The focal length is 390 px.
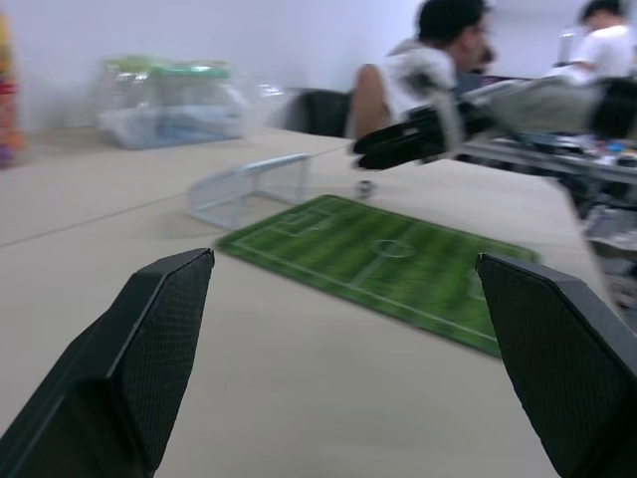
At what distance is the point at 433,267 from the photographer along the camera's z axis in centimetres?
30.7

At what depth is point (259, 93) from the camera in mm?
721

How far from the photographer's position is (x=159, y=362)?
69mm

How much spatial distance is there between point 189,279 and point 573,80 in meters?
0.435

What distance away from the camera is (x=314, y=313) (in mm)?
237

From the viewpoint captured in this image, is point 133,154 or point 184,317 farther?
point 133,154

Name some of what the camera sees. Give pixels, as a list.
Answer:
- table [438, 199]

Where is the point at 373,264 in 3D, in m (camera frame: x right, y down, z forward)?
(0.043, 0.019, 0.304)

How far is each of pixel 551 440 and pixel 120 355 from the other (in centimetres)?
7.6

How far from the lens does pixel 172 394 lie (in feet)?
0.242

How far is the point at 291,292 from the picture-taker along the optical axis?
0.847 feet

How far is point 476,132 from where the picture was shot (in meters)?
0.414

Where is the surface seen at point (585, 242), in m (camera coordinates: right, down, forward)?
(0.276, 0.002, 0.399)

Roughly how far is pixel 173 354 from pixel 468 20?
1.266 m

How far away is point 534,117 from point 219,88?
1.580ft

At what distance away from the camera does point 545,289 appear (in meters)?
0.074

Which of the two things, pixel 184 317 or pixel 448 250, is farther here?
pixel 448 250

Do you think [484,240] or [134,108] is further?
[134,108]
